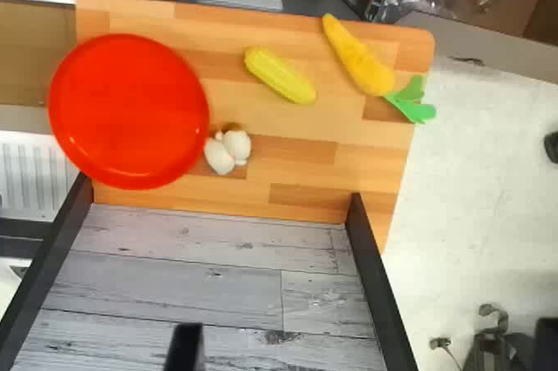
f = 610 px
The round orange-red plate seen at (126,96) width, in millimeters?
180 mm
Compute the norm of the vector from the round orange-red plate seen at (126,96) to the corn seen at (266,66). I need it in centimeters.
16.7 cm
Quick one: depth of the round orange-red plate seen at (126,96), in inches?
27.5 in
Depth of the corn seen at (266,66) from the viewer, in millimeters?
658 mm
